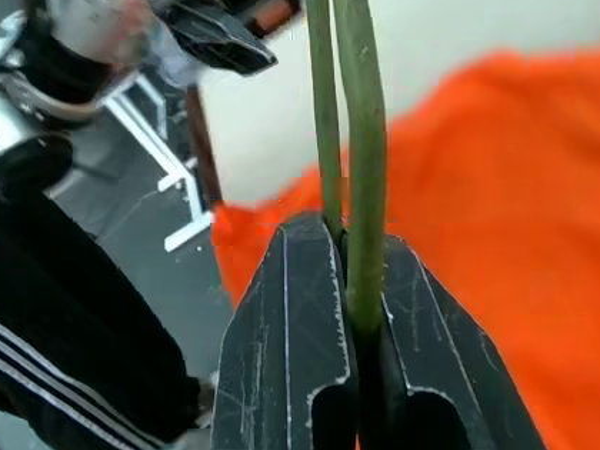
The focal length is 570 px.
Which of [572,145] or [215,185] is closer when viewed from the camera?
[572,145]

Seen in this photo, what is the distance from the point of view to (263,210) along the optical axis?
15.83 inches

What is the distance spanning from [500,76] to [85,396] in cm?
78.6

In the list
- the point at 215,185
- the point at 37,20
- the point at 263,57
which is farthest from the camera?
the point at 215,185

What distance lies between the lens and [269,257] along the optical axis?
76 millimetres

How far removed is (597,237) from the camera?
0.823 ft

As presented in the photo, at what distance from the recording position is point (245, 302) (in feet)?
0.23

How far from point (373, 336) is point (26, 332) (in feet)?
2.87

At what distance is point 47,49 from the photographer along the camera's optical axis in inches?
13.05

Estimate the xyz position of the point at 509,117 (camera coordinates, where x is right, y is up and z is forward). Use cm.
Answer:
(12.2, 6.3, 32.6)

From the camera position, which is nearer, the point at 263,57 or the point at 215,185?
the point at 263,57

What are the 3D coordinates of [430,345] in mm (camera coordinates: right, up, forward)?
(15, -13, 64)

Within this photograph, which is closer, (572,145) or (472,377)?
(472,377)

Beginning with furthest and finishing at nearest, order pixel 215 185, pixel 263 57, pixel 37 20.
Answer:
pixel 215 185
pixel 37 20
pixel 263 57

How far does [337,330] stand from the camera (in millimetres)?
64

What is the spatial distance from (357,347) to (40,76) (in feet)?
1.11

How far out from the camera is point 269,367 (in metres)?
0.06

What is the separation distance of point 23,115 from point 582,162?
12.98 inches

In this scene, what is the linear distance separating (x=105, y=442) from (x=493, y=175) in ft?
2.69

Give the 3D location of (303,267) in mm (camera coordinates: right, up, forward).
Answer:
(0, -5, 73)

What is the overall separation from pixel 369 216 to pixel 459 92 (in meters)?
0.32

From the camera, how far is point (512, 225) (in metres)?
0.29

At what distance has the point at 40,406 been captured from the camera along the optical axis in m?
0.86
